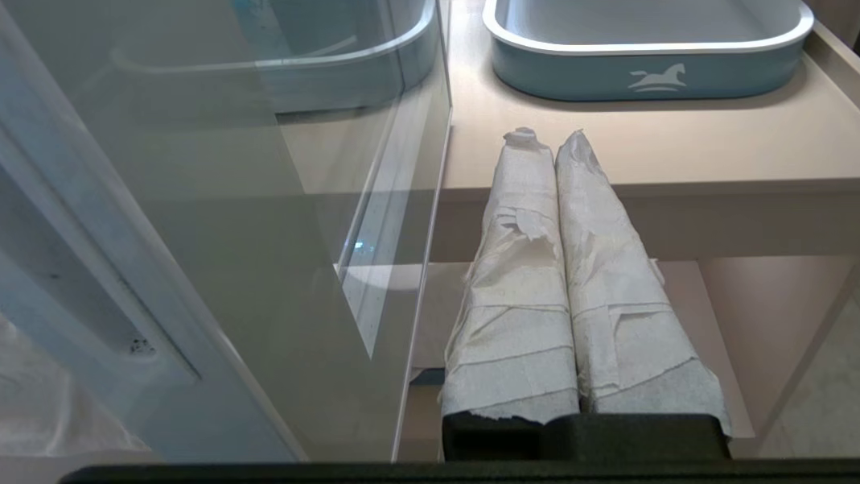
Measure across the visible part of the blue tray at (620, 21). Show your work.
Real span ≈ 33.4 cm
Endpoints: (486, 25), (813, 17)
Span in the image = √((813 - 486)² + (25 - 17)²) = 327 px
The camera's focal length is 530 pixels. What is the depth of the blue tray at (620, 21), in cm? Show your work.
Depth = focal length · real span / span in the image = 530 · 33.4 / 327 = 54.1 cm
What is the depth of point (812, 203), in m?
0.456
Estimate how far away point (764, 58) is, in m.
0.504
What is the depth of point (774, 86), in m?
0.534
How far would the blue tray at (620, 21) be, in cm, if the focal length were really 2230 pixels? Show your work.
Depth = focal length · real span / span in the image = 2230 · 33.4 / 327 = 227.8 cm
